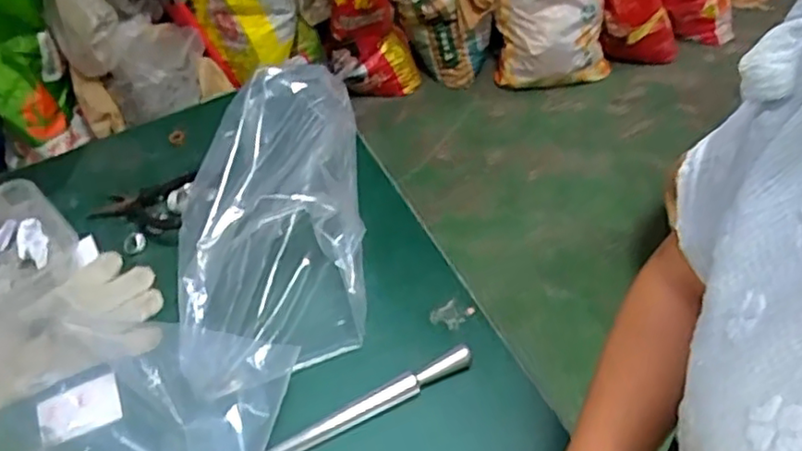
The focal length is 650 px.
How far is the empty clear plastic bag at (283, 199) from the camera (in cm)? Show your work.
Edges: (297, 63), (297, 370)
Real span ~ 33.3 cm
Apparent span = 370 - 63 = 307 px
Distance = focal length * real span / apparent span = 650 * 33.3 / 307 = 70.5 cm
